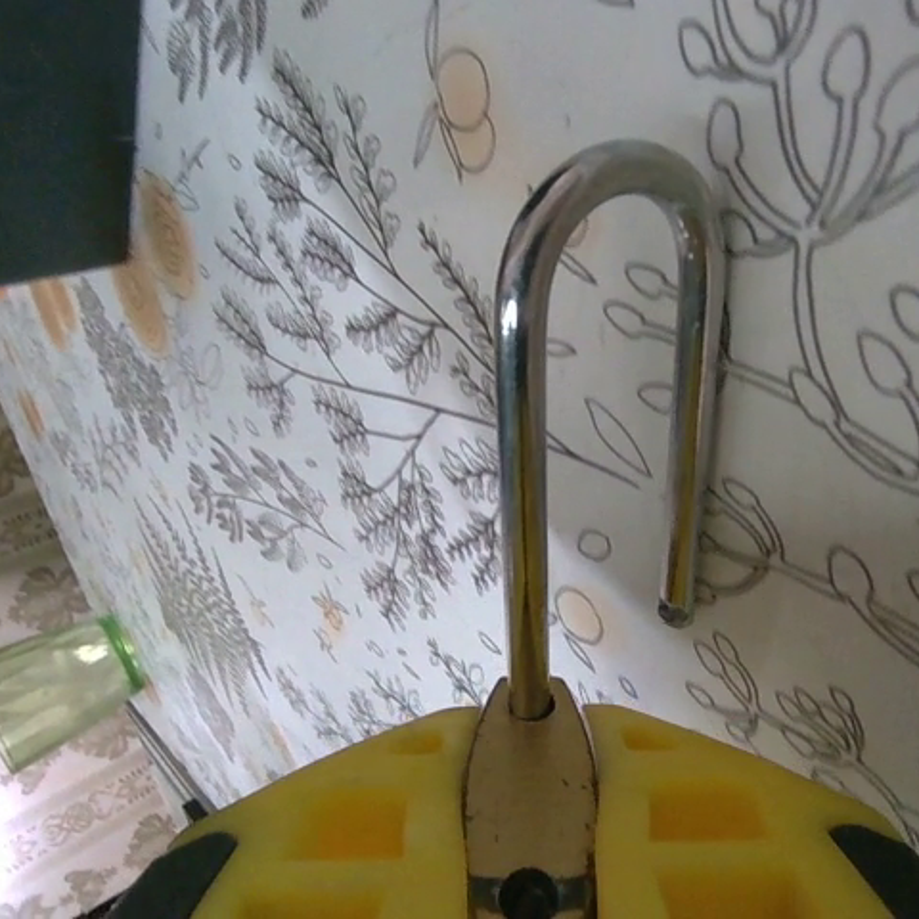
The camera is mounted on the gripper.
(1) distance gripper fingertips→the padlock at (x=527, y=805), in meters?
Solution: roughly 0.025 m
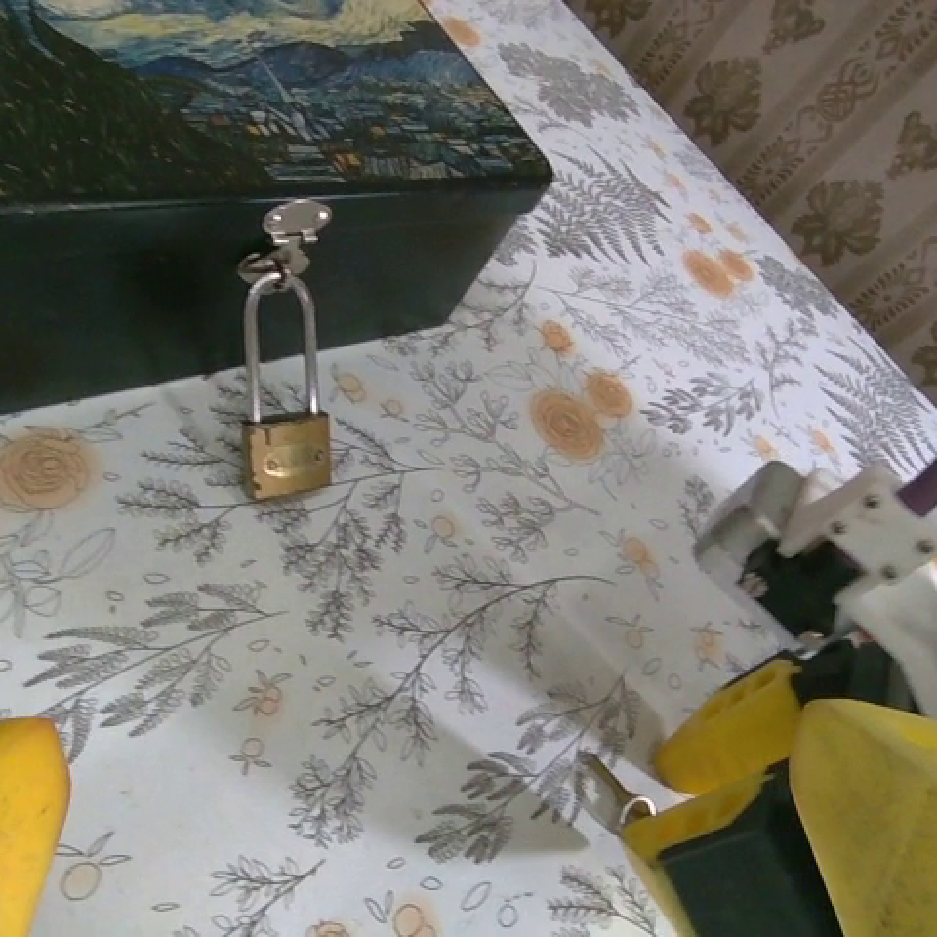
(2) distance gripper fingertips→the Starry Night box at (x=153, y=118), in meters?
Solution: roughly 0.189 m
